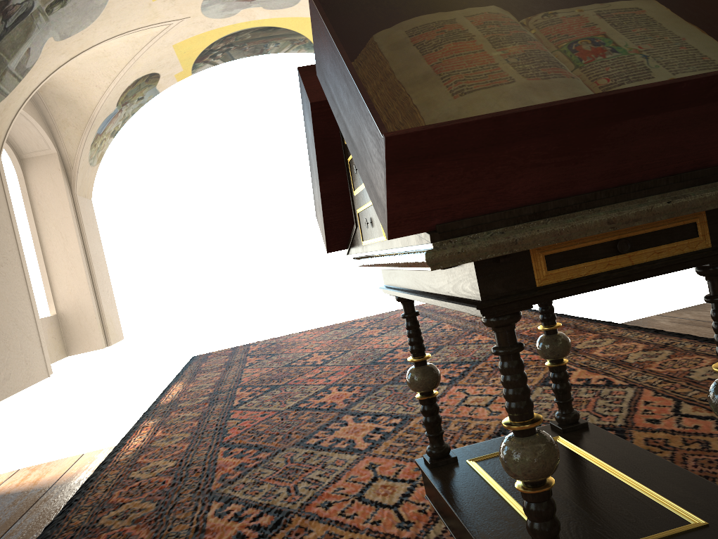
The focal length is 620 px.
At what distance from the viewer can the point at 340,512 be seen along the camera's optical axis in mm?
2906

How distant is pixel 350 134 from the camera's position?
5.24 feet

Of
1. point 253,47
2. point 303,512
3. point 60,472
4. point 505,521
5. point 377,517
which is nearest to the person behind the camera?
point 505,521

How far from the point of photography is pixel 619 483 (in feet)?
7.32

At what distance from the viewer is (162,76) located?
17.5 meters

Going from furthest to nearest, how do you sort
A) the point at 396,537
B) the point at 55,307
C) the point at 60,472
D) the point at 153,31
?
the point at 55,307 > the point at 153,31 > the point at 60,472 > the point at 396,537

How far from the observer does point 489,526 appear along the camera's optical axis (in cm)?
211

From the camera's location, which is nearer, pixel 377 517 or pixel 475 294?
pixel 475 294

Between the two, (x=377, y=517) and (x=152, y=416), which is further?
(x=152, y=416)

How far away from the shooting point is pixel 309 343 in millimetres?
8971

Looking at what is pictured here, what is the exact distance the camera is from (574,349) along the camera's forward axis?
203 inches

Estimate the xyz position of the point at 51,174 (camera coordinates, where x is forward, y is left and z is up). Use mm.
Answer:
(16219, 7964, 2450)

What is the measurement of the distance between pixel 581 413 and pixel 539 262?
2.33 metres

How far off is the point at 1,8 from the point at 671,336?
10.7 meters

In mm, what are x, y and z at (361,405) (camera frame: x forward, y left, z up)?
(4788, -22, -1050)

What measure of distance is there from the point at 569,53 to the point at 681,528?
1.41 metres

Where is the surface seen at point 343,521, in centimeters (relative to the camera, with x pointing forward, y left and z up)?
(280, 7, -114)

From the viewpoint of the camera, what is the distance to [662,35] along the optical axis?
1477 millimetres

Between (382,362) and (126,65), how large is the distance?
1237 centimetres

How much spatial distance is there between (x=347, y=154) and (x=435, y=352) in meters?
4.23

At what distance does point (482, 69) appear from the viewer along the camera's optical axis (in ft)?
4.63

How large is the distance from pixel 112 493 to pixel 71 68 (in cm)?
1357

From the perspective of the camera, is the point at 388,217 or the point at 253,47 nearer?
the point at 388,217
